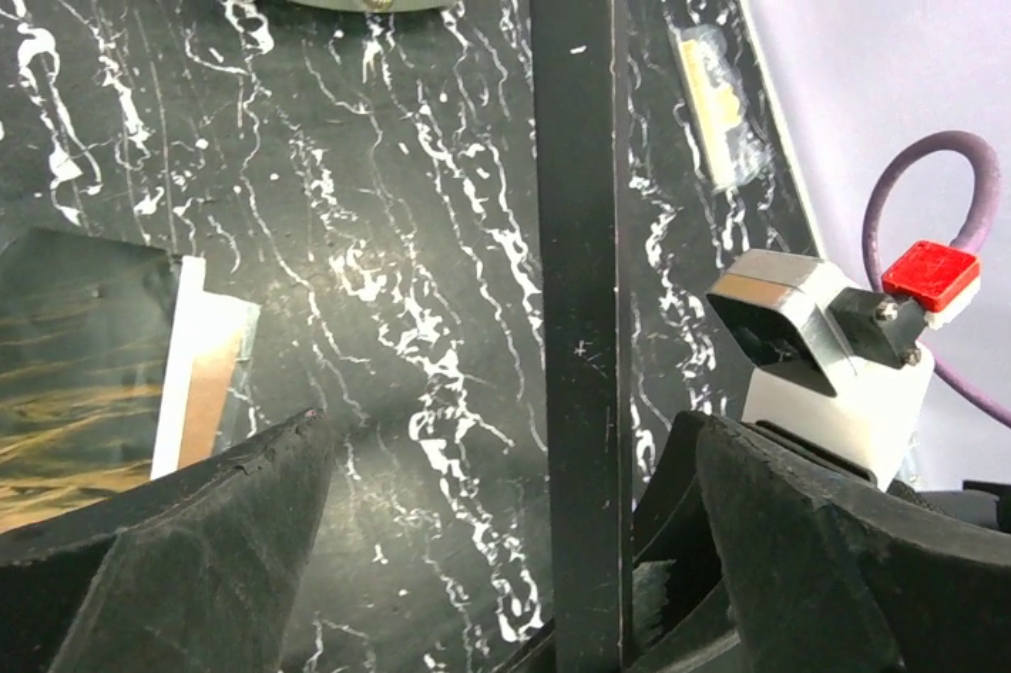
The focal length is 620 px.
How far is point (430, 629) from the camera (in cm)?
46.7
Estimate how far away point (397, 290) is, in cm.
47.2
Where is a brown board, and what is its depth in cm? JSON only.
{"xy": [212, 377], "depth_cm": 40.2}
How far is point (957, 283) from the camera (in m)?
0.169
